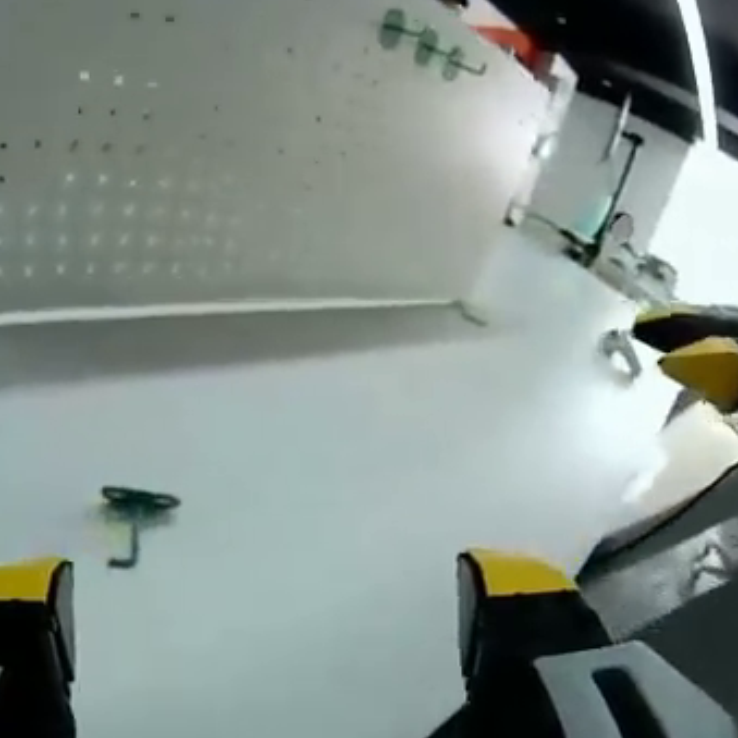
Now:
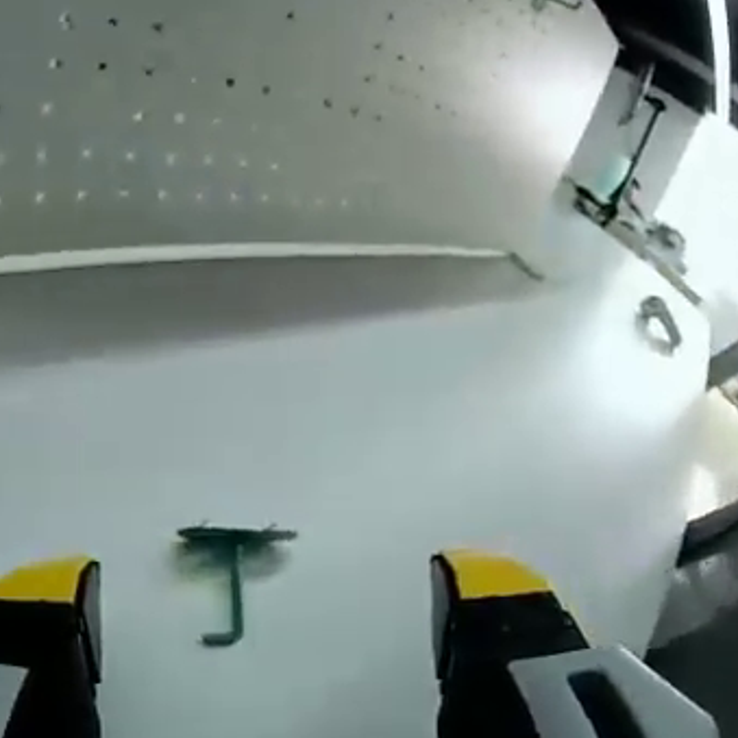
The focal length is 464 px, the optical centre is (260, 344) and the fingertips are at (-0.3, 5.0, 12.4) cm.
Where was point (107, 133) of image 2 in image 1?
[102, 215]
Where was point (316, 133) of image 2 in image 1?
[274, 203]
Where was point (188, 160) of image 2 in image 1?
[168, 234]
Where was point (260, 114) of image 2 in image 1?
[224, 193]
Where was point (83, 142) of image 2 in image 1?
[82, 221]
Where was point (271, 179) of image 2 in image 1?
[238, 246]
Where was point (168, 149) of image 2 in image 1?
[152, 227]
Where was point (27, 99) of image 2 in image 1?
[37, 178]
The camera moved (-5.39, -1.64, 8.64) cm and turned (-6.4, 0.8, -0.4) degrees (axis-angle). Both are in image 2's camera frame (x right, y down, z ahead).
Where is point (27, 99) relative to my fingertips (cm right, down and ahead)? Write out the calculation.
Same point in image 1: (37, 178)
Lens distortion: too large to triangulate
Depth: about 19.2 cm
Right of the camera: about -12.0 cm
Down from the camera: about -12.6 cm
Offset = (right, down, depth) - fingertips = (-12.0, -12.6, 19.2) - (-0.3, 5.0, 12.4) = (-11.7, -17.6, 6.8) cm
Is that point where the fingertips would close? no
